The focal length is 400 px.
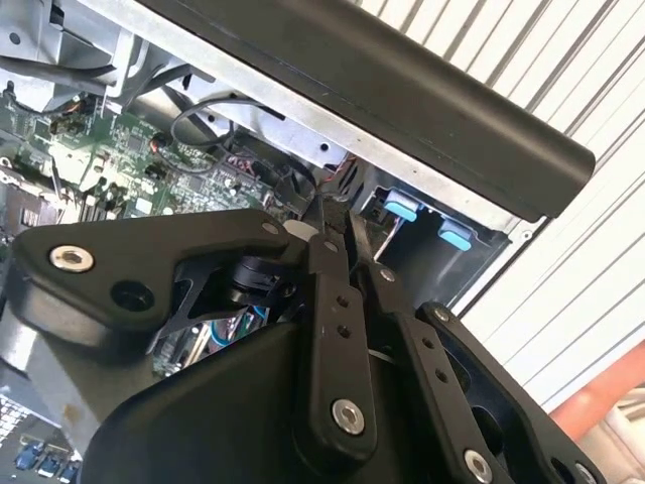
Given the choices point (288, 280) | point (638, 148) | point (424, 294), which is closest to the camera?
point (288, 280)

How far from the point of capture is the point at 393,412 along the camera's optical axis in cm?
7.8

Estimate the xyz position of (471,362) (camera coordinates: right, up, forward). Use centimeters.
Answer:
(3.9, -3.1, 10.2)

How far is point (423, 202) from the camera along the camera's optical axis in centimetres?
19.4

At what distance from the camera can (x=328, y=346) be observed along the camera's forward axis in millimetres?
77

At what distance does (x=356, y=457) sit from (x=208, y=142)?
313 mm

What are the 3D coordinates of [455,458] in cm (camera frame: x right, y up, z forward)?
(2.2, -3.5, 6.4)

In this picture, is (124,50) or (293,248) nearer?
(293,248)

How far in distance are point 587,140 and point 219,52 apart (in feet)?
1.013

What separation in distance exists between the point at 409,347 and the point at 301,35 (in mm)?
123

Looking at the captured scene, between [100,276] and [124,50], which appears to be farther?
[124,50]

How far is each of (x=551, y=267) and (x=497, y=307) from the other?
0.065 m

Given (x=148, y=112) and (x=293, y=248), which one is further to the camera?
(x=148, y=112)

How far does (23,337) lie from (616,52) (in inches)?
15.29

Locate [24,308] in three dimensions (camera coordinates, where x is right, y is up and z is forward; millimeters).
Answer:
(-48, -11, 63)

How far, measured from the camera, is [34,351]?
0.065 m

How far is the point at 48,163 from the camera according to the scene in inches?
13.69

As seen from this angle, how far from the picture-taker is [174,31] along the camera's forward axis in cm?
15.4

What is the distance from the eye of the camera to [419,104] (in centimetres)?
16.0

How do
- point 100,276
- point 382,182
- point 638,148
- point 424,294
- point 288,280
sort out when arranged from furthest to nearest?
1. point 638,148
2. point 424,294
3. point 382,182
4. point 288,280
5. point 100,276

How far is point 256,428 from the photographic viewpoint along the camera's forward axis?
6.4 centimetres

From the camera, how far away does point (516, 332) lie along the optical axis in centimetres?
42.2

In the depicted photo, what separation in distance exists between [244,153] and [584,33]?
27.2cm
